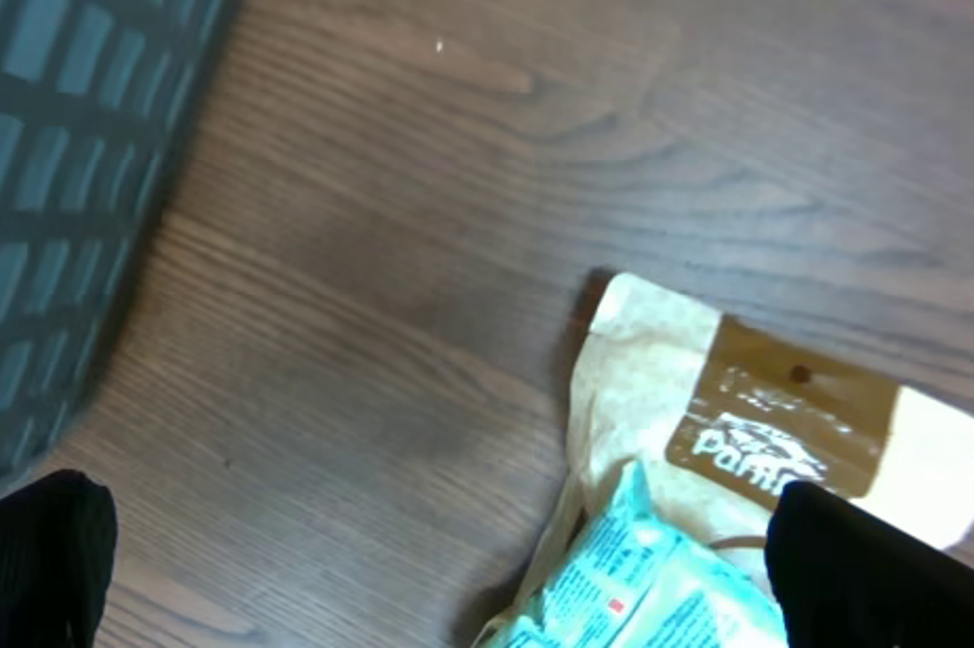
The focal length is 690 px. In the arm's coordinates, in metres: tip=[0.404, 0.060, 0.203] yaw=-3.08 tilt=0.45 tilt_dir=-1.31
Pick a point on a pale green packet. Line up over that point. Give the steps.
Pale green packet: pixel (644, 592)
Where the gripper would land: (475, 340)
Offset right in the image ≈ 0.063 m
Offset up in the image ≈ -0.083 m
Image right, in the arm's axes = (cos(yaw), sin(yaw)) = (cos(-3.08), sin(-3.08)) = (-0.998, -0.062)
Image up, in the arm's axes = (-sin(yaw), cos(yaw)) = (0.062, -0.998)
Move = offset right × image right + offset up × image up = 0.063 × (-0.998, -0.062) + (-0.083) × (0.062, -0.998) = (-0.068, 0.079) m
Goal = tip + move = (0.404, 0.060) + (-0.068, 0.079) = (0.336, 0.139) m
Distance to move = √((-0.068)² + 0.079²) = 0.104 m
Lined up already (within 0.02 m)? 0.104 ≥ 0.02, so no
